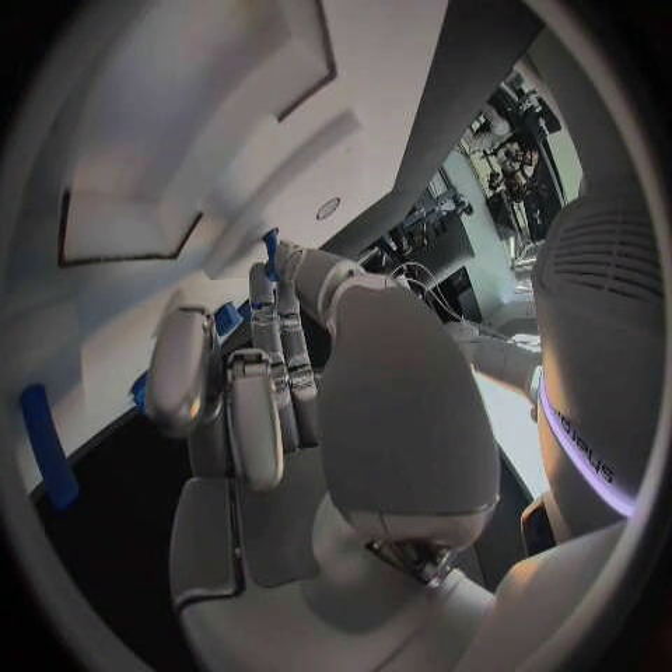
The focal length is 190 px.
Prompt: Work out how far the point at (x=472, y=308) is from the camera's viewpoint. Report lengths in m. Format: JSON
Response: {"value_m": 2.392}

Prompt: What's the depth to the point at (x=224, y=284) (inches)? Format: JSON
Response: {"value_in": 5.2}

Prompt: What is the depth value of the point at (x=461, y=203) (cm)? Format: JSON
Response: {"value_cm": 104.2}

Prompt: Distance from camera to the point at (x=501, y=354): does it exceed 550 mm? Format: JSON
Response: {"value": false}

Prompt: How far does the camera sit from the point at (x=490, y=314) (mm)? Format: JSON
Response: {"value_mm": 2342}

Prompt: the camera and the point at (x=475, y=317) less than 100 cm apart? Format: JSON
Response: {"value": false}

